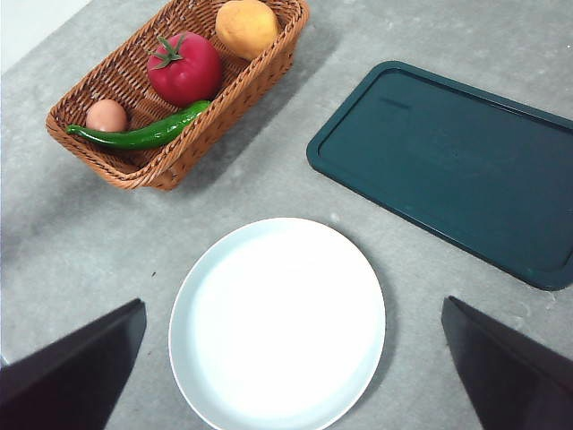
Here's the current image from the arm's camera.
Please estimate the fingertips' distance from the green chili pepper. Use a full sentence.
The gap from the gripper tips to the green chili pepper is around 38.9 cm.

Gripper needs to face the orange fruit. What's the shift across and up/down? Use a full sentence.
The lateral and vertical move bringing the gripper in line with the orange fruit is 5.2 cm to the left and 10.3 cm up.

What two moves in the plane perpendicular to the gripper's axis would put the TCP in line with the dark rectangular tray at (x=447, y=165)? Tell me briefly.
Shift 14.6 cm to the right and 2.4 cm down.

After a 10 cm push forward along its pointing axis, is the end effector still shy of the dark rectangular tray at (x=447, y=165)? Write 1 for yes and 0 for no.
1

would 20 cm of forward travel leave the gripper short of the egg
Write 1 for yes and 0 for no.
1

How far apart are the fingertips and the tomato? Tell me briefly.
Straight-line range from the fingertips to the tomato: 38.2 cm.

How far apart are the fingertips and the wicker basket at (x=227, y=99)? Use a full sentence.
From the fingertips, the distance to the wicker basket comes to 32.8 cm.

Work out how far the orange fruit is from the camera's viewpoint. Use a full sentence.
The picture puts the orange fruit at a depth of 45.3 cm.

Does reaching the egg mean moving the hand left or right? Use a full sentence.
With respect to the fingers, the egg is located on the left.

